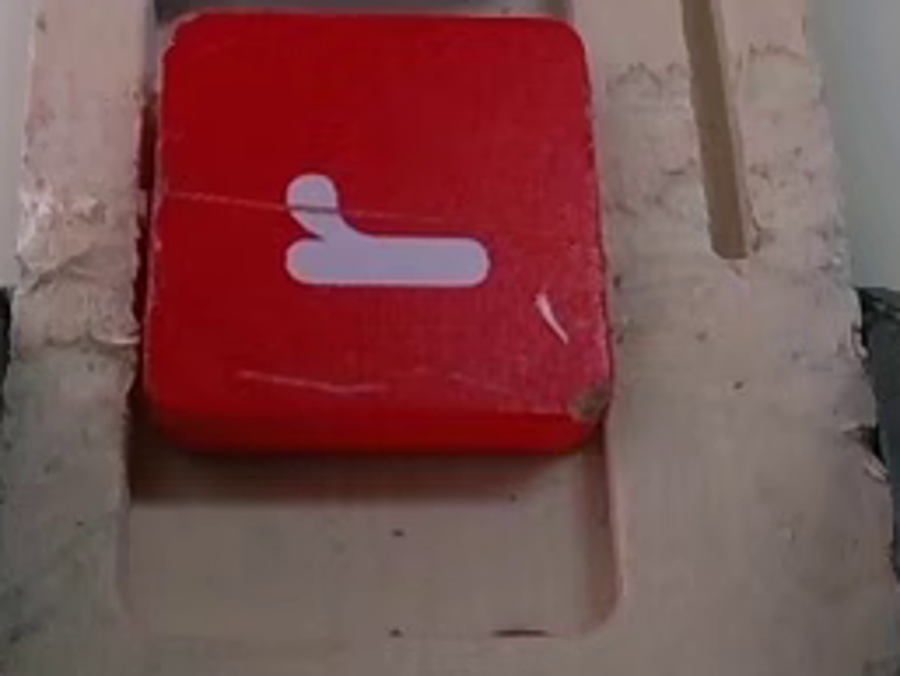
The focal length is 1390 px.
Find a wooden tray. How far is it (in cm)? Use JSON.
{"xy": [677, 579], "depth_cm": 9.1}
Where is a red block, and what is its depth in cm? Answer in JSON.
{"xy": [376, 264], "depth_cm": 9.4}
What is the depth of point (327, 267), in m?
0.094
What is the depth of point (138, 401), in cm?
9.7
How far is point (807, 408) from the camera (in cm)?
9.6
